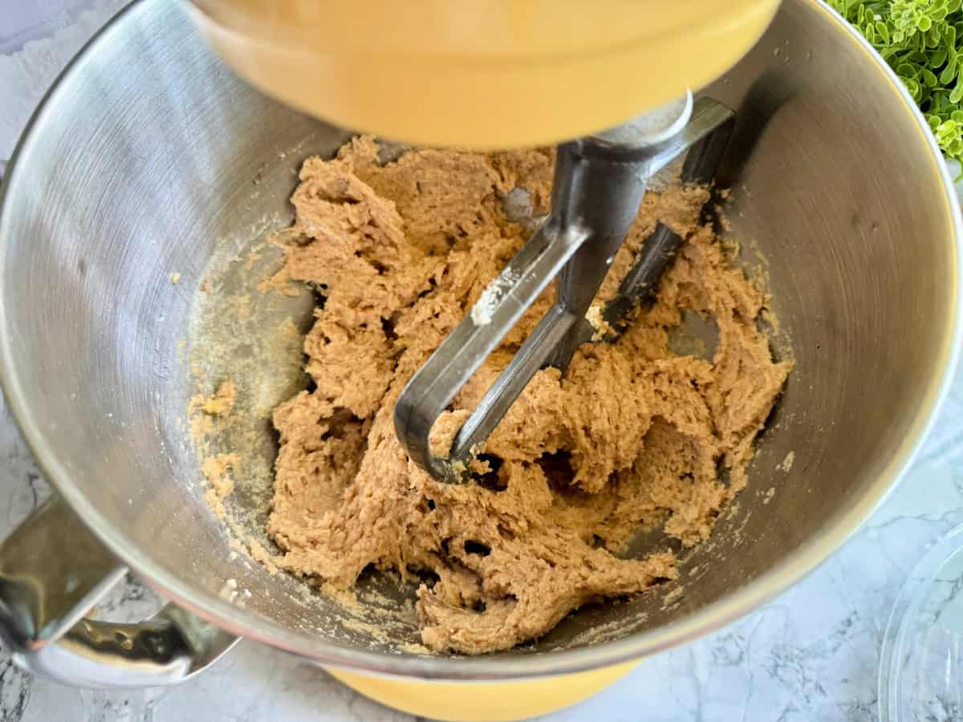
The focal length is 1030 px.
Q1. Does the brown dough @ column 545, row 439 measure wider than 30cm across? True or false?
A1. False

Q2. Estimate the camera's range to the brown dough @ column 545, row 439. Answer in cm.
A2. 30.3cm

